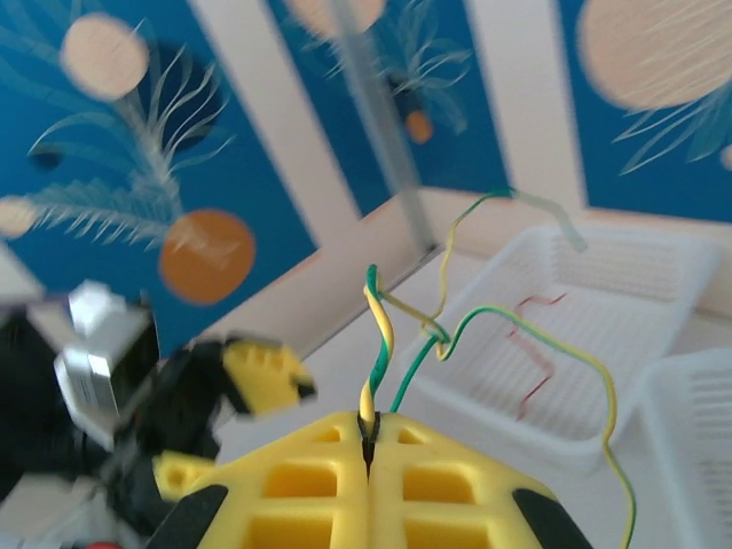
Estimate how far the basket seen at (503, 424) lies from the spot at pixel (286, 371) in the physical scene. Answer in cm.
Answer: 26.1 cm
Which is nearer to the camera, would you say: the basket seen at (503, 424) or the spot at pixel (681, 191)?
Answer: the basket seen at (503, 424)
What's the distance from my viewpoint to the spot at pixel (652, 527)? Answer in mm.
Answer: 416 mm
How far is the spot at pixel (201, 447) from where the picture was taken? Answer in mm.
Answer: 282 mm
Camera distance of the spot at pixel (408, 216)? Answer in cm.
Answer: 99.2 cm
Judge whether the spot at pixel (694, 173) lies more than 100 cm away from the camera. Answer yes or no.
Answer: no
